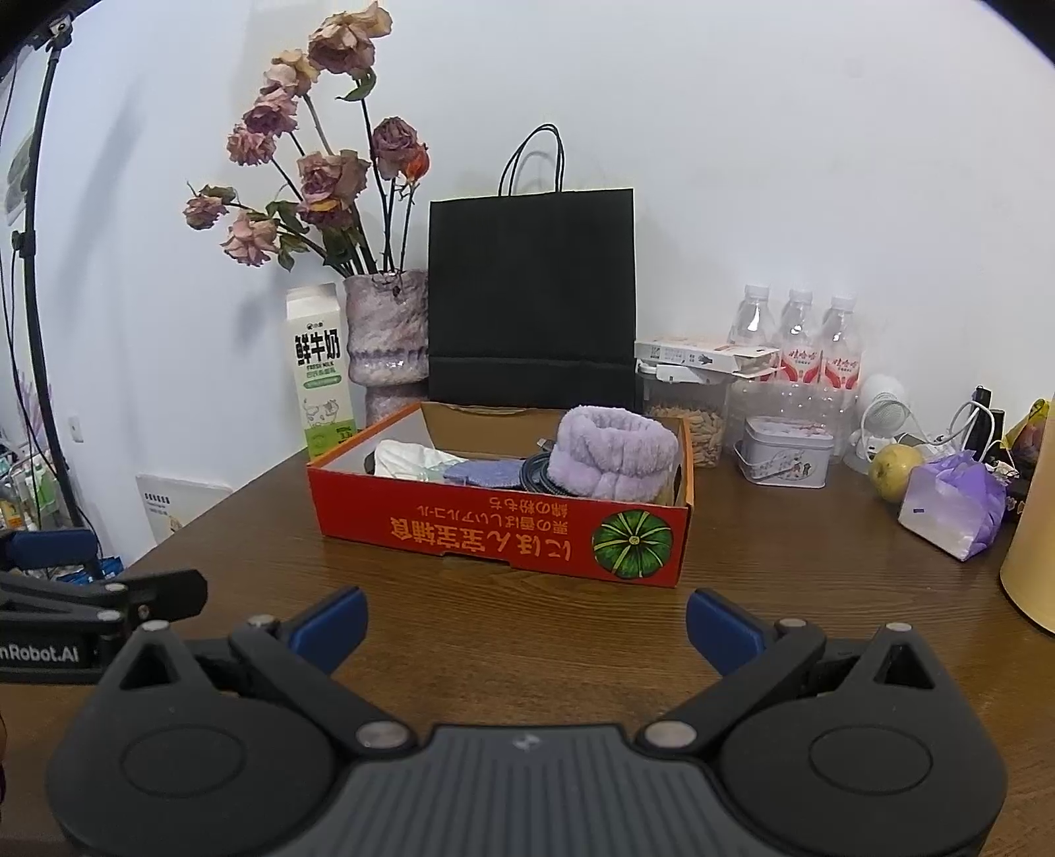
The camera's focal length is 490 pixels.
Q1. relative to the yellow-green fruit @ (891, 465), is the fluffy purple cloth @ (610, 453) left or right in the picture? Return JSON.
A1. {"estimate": "left"}

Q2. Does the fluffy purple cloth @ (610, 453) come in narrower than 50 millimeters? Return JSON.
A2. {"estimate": false}

